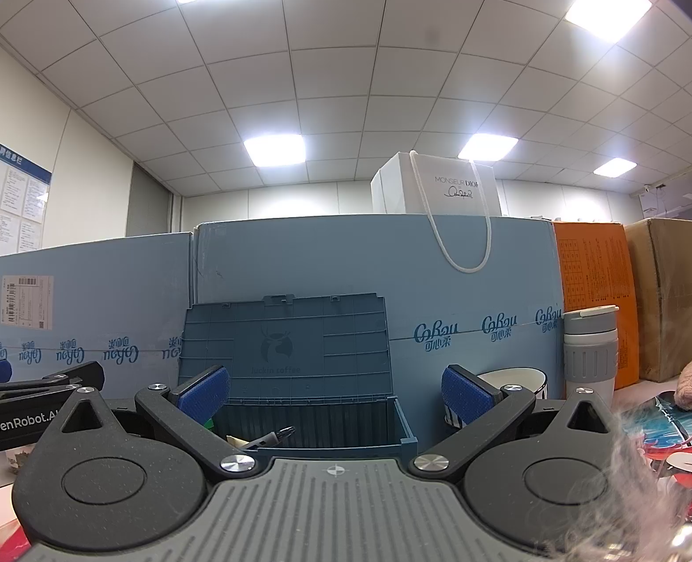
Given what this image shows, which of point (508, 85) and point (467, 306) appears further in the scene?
point (508, 85)

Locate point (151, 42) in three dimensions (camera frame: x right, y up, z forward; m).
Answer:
(-1.222, 1.551, 1.418)

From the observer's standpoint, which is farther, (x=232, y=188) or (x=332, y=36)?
(x=232, y=188)

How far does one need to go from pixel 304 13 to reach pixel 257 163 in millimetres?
2167

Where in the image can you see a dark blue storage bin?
(328, 424)

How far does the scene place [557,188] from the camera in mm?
4150

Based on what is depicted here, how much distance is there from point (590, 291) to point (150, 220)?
4011mm

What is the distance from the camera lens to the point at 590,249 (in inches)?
16.82

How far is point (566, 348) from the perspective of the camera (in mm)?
350

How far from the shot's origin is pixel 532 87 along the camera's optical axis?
213.0 cm

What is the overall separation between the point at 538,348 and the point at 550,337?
2.6 centimetres

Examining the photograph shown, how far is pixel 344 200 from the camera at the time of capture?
13.573 feet

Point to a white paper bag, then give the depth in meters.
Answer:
(438,190), 0.396 meters

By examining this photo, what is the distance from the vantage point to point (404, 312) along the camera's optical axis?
0.35 m

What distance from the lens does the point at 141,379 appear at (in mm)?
321

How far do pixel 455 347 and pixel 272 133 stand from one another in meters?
3.07

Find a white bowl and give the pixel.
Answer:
(518, 380)

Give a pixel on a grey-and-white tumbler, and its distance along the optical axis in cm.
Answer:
[591, 354], 31.2 cm

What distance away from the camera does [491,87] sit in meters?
2.23

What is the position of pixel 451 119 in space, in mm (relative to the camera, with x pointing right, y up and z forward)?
(1024, 1553, 2787)
